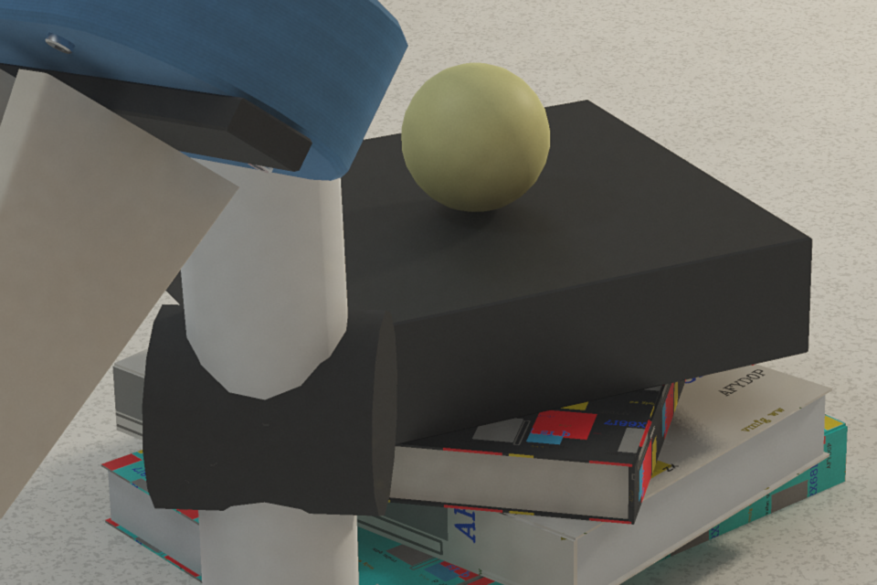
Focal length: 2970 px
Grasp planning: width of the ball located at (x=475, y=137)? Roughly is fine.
Maybe 6 centimetres.
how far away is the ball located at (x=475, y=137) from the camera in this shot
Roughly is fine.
Close to 110 centimetres.
